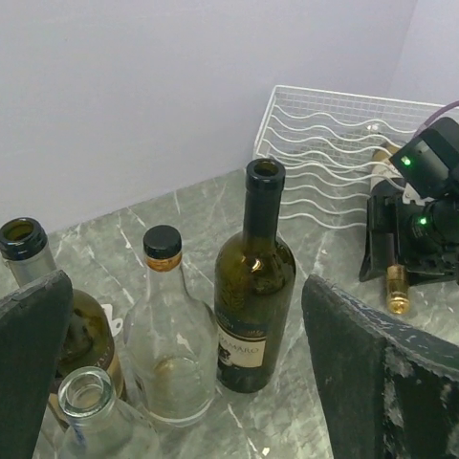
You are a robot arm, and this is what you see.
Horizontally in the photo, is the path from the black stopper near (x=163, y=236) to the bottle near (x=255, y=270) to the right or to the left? right
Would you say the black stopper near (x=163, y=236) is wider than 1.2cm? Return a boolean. True
